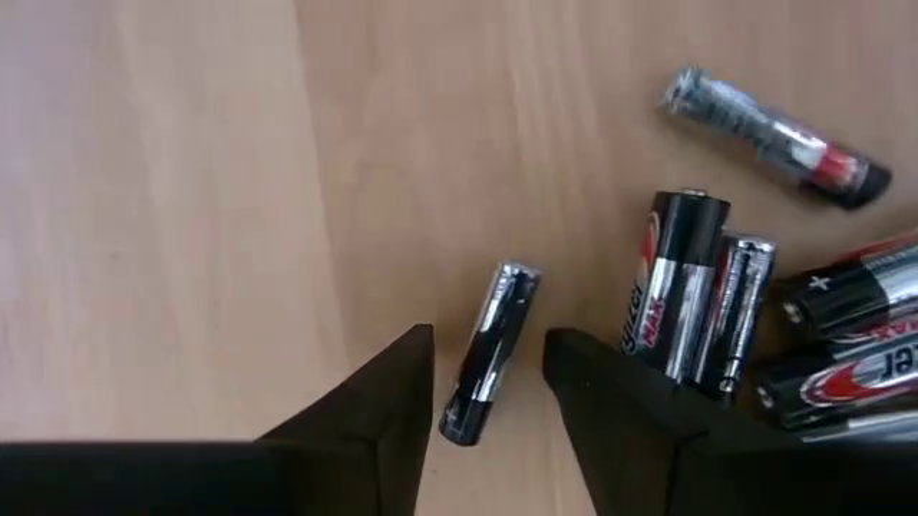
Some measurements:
Operator: Would the thin battery seen at 842,298 survive a crop that discards the right half of the image?
Robot: no
Operator: If the wrist turned the camera toward the thin battery seen at 842,298, would it be turning left or right?
Robot: right
